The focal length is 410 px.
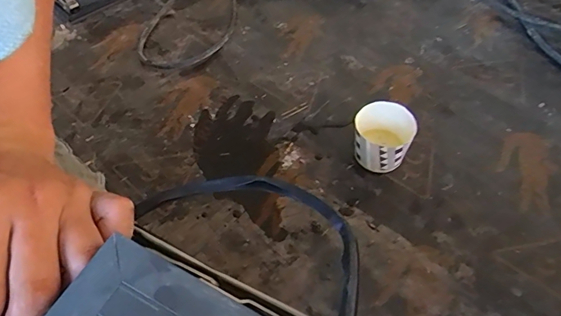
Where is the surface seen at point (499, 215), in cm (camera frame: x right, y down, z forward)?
(20.9, 5.4, 39.0)

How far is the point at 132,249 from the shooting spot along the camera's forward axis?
0.631 feet

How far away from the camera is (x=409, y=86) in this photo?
0.507m

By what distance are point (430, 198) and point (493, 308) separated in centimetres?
11.2

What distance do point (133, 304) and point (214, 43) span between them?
0.452 metres

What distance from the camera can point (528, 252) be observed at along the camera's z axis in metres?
0.368

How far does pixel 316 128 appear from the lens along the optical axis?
1.541 feet

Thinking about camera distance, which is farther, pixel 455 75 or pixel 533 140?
pixel 455 75

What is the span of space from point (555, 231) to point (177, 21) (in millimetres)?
547

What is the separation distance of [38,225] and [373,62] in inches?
17.57

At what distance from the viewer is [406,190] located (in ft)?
1.360

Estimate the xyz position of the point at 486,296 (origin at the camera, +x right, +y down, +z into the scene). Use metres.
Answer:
(0.174, 0.117, 0.346)

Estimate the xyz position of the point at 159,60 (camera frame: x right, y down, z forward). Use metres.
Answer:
(-0.164, -0.132, 0.554)

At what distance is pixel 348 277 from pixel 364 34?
0.458m

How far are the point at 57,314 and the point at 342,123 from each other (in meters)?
0.355

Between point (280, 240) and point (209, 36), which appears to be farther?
point (209, 36)

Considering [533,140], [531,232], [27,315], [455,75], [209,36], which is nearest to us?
[27,315]

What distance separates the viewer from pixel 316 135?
1.523 feet

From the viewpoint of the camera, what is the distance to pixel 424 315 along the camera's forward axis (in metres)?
0.337

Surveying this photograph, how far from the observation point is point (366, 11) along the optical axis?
24.37 inches

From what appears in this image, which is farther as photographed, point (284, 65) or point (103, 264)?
point (284, 65)

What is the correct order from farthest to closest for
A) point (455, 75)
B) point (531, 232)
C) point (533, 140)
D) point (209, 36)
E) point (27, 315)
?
1. point (209, 36)
2. point (455, 75)
3. point (533, 140)
4. point (531, 232)
5. point (27, 315)

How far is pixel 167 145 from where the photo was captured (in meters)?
0.461
